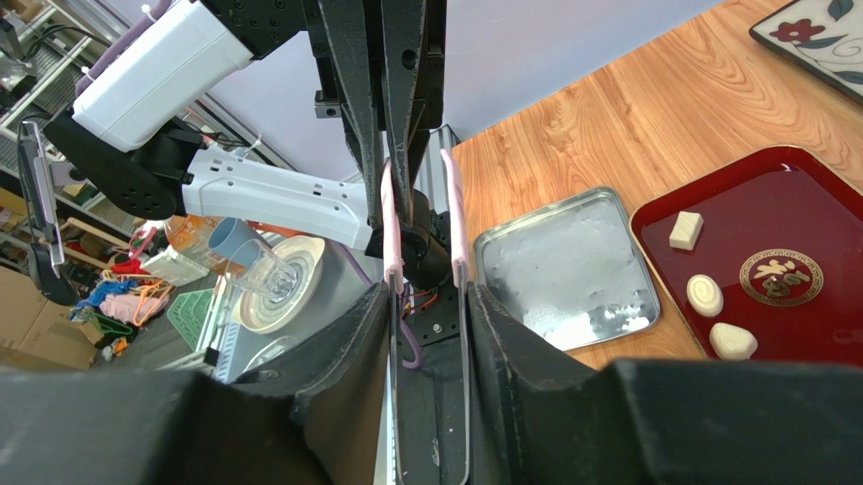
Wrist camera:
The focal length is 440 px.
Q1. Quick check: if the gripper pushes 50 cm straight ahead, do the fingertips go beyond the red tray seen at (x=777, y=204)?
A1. Yes

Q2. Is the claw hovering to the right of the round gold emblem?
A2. No

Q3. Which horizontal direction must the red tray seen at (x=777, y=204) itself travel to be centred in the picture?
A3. Left

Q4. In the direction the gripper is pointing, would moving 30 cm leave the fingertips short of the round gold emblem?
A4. No

